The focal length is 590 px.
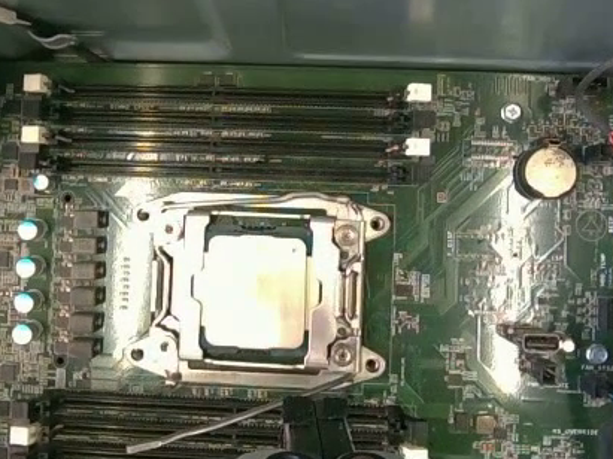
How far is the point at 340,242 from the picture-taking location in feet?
0.763

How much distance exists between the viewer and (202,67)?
0.237 m

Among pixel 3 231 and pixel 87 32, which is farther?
pixel 3 231

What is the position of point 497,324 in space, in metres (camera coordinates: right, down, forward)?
(0.075, 0.037, 0.239)

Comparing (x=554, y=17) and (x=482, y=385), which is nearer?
(x=554, y=17)

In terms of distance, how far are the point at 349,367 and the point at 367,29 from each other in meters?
0.126

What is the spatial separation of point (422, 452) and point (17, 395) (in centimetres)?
16.1

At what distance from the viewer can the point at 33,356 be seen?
237mm

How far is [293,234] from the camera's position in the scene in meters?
0.232

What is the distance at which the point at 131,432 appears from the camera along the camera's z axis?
236 millimetres

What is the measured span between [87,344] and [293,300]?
83mm

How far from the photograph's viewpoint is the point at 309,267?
0.758 ft

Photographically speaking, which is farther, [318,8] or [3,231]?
[3,231]

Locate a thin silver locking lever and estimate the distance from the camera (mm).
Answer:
[227,422], 236 mm

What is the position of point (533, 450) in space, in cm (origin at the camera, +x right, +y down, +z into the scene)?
(8.9, 8.7, 24.0)

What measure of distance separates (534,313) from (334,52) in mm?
129

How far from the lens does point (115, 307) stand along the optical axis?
0.237m

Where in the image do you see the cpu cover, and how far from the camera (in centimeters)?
[193, 334], 23.1 centimeters

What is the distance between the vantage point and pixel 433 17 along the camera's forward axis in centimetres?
18.6
